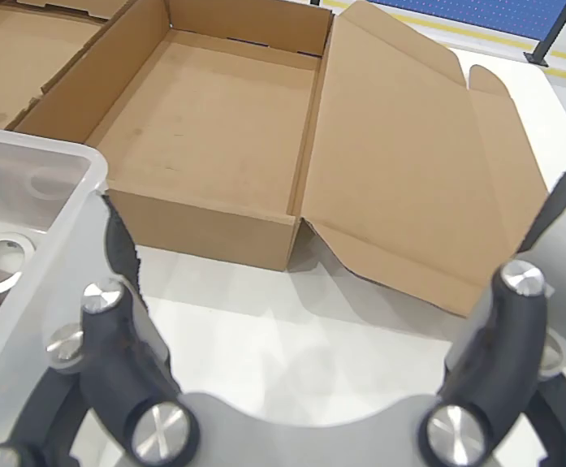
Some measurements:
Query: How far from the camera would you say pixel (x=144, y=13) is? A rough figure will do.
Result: Pixel (x=144, y=13) sits about 0.41 m away.
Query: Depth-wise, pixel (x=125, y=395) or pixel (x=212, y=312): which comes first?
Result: I'd say pixel (x=125, y=395).
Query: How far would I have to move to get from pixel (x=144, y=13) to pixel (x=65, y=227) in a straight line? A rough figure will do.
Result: About 0.32 m apart.
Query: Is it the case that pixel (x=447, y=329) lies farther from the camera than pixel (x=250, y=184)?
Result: no
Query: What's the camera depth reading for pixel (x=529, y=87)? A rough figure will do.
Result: 0.51 m from the camera.
